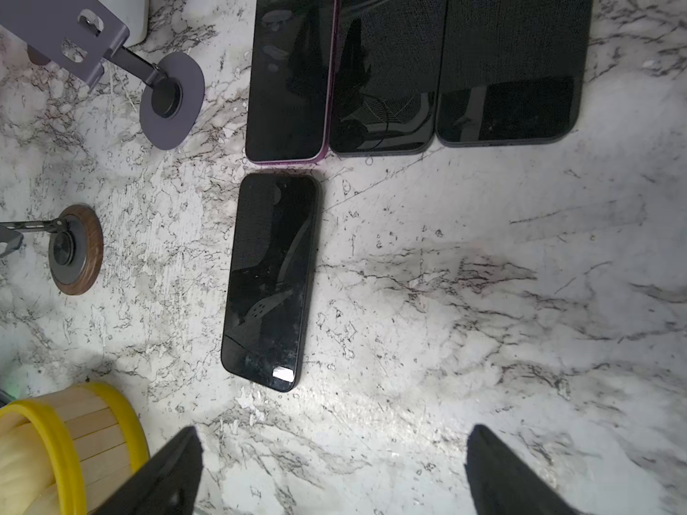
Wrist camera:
Is a small rightward camera yaw a good way to centre the grey phone stand near (73, 33)?
=> No.
Pushed sideways the short way to the frame's border, which border does the grey phone stand near (73, 33) hit, right or left?
=> Left.
